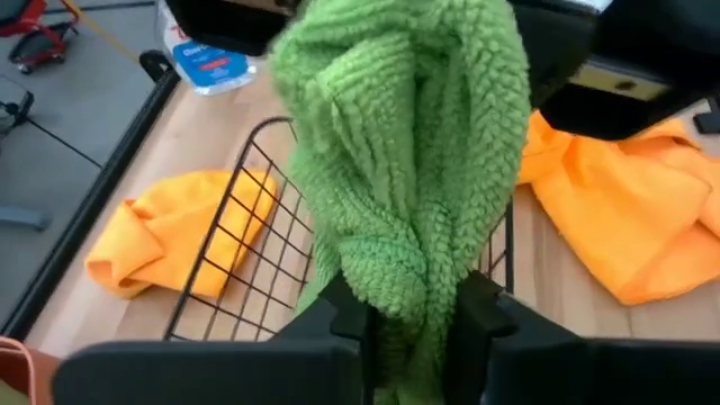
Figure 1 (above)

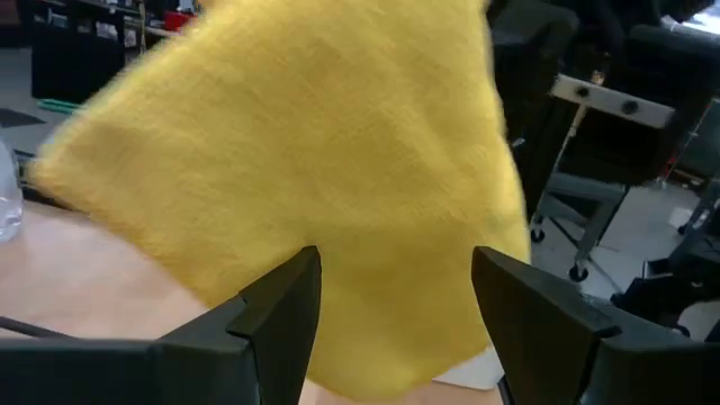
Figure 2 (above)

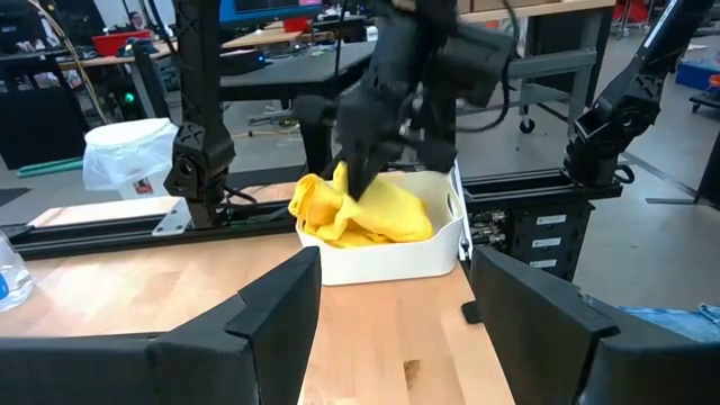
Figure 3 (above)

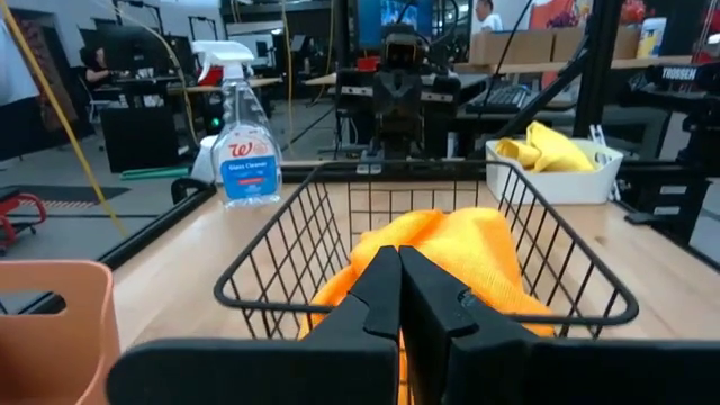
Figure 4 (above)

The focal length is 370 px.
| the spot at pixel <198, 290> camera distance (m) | 0.435 |
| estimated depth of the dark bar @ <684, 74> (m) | 0.680 |
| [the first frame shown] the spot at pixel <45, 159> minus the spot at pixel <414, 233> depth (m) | 2.109 |
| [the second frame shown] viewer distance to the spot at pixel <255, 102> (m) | 0.103 |
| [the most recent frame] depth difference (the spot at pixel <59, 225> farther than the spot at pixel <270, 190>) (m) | 2.318 |
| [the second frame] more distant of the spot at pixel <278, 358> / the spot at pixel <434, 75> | spot at pixel <434, 75> |
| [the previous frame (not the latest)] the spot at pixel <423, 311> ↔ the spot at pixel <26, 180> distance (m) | 4.541 |
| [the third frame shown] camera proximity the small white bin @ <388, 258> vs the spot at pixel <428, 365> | spot at pixel <428, 365> |
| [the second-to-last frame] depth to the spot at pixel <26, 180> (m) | 3.484 |
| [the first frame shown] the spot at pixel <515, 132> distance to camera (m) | 0.073 |
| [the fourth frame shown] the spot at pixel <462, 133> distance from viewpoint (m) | 1.178 |
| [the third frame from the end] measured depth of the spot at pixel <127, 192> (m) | 0.101 |
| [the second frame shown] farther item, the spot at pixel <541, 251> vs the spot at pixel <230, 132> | spot at pixel <541, 251> |
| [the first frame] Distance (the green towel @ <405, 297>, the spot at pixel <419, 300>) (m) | 0.003 |
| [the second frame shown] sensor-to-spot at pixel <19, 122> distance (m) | 3.091 |
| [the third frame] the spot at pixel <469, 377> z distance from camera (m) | 0.331 |
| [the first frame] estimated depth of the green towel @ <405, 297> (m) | 0.075 |
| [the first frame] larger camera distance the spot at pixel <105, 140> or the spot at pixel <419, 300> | spot at pixel <105, 140> |
